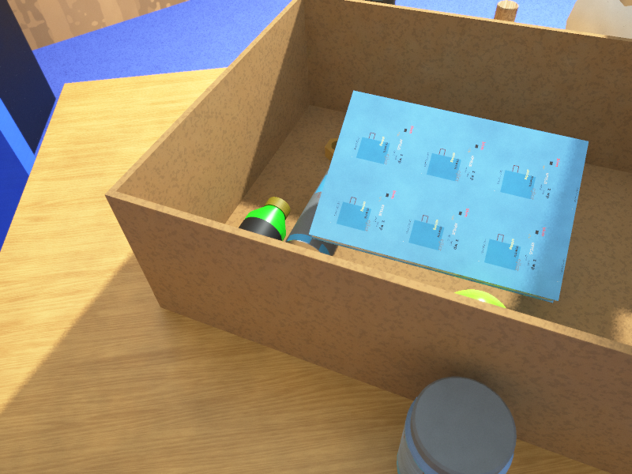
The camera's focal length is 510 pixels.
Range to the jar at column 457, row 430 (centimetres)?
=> approx. 34.5 centimeters
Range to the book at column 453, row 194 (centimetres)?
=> approx. 51.0 centimeters
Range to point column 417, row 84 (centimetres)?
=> approx. 67.6 centimeters
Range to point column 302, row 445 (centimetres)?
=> approx. 44.4 centimeters
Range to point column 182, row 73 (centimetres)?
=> approx. 85.4 centimeters
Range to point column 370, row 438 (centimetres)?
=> approx. 44.6 centimeters
